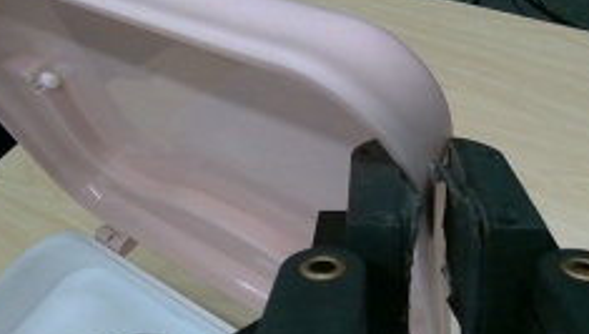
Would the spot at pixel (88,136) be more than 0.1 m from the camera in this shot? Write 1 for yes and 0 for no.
1

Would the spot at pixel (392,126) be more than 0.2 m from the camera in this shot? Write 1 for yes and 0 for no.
0

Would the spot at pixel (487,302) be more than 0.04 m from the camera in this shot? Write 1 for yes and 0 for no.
1

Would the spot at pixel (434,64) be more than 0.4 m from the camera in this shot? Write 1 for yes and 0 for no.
1

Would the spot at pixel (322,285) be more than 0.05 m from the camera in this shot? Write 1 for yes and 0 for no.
1

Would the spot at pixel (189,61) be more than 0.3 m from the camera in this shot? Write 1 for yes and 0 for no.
0

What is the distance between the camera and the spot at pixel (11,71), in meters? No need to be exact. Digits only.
0.24

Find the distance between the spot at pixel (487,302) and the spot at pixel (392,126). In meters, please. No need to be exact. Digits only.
0.03

